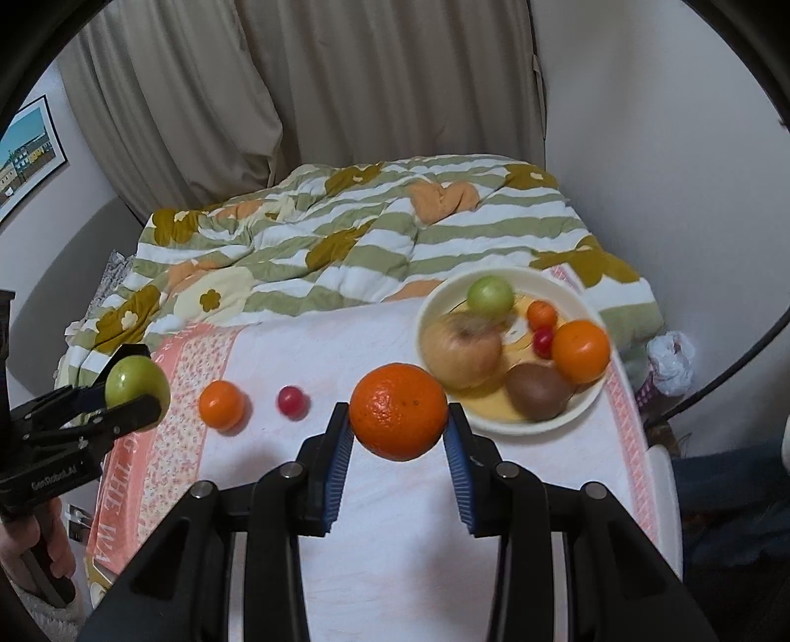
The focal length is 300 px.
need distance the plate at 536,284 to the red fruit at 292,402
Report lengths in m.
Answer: 0.301 m.
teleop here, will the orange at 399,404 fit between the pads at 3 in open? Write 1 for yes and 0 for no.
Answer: 1
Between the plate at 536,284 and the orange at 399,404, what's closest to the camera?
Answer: The orange.
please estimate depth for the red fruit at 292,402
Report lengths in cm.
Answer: 28.9 cm.
